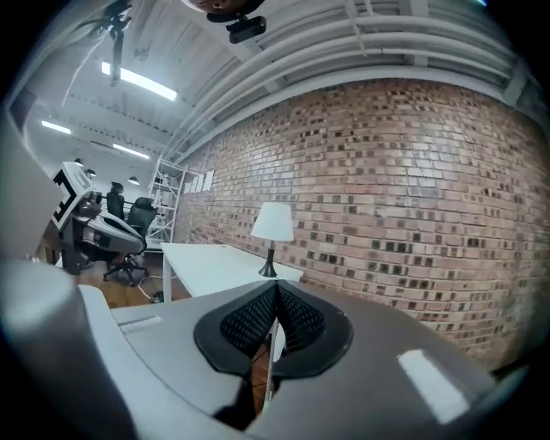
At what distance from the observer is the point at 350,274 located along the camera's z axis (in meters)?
0.640

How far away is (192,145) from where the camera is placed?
2.740 metres

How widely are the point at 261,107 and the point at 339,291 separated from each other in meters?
2.011

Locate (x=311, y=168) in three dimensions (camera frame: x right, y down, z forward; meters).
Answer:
(0.247, -0.344, 0.866)

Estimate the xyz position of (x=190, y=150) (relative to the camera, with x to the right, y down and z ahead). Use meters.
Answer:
(-2.178, -1.688, 2.713)

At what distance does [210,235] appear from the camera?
1.453 metres

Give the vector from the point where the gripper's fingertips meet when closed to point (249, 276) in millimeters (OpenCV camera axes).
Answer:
(-122, 229, 476)

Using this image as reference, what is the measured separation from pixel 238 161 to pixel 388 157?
1359 mm

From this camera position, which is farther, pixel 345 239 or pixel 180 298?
pixel 180 298

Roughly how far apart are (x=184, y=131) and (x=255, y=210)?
9.035 ft

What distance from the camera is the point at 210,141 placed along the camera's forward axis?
2034 millimetres

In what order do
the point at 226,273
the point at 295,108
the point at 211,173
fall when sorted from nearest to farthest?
the point at 226,273, the point at 295,108, the point at 211,173

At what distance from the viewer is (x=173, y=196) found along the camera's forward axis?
2.671 metres

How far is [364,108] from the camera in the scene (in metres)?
0.681

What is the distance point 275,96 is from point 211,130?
1.569 metres

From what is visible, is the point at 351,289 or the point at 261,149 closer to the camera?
the point at 351,289

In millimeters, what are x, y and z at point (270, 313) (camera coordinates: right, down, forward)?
(-5, 74, 87)

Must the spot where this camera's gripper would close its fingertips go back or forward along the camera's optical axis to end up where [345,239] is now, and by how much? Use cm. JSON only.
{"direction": "forward", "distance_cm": 57.9}

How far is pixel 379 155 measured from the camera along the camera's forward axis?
624 millimetres

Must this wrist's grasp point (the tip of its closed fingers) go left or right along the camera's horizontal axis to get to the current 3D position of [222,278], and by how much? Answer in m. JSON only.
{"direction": "left", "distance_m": 0.227}

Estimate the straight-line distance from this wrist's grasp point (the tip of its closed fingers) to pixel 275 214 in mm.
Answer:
493

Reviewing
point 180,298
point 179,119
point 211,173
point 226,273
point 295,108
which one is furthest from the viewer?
point 179,119

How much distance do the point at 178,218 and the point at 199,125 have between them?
1.866 meters

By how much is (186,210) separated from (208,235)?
988 mm

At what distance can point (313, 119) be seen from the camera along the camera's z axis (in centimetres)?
91.0

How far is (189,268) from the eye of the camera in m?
0.511

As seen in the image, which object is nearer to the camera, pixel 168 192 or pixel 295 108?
pixel 295 108
